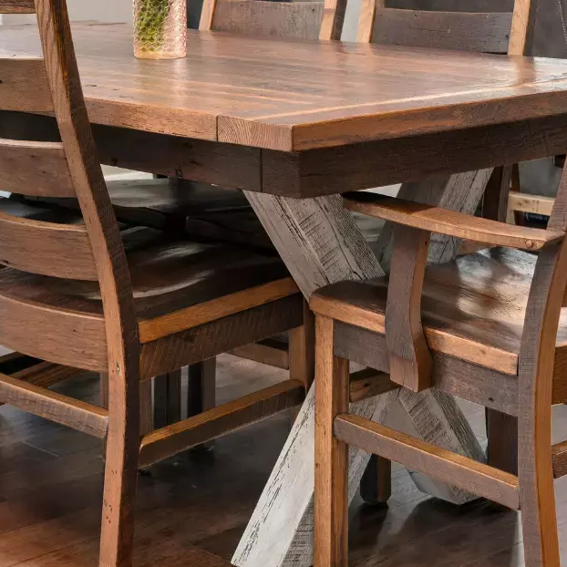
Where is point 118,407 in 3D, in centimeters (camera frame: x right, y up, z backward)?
(-24, -18, -183)

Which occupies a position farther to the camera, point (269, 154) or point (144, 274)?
point (144, 274)

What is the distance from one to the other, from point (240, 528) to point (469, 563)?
39cm

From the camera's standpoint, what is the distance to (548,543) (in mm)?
1681

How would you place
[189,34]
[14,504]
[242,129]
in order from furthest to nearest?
[189,34] > [14,504] > [242,129]

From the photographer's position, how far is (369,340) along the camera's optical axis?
1844 mm

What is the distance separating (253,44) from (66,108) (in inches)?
40.5

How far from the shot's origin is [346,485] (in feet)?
6.47

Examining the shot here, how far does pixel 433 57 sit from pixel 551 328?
2.86ft

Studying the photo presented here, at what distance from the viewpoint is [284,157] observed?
1.58 metres

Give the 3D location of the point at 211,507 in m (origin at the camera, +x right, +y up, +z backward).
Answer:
(-0.13, -0.39, -2.23)

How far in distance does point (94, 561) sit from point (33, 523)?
19 centimetres

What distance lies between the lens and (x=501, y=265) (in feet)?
6.74

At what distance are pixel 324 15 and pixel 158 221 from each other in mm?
726

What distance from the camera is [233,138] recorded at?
157 centimetres

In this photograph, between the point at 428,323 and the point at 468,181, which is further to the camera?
the point at 468,181

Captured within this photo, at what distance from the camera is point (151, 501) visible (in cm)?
225

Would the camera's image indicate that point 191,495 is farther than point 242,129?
Yes

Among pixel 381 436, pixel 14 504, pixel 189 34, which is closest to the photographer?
pixel 381 436

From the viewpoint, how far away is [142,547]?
6.81ft

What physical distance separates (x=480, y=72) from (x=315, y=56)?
0.40 meters

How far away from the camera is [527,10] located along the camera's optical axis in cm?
249

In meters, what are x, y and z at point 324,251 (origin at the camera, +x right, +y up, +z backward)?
(0.06, 0.05, -1.95)
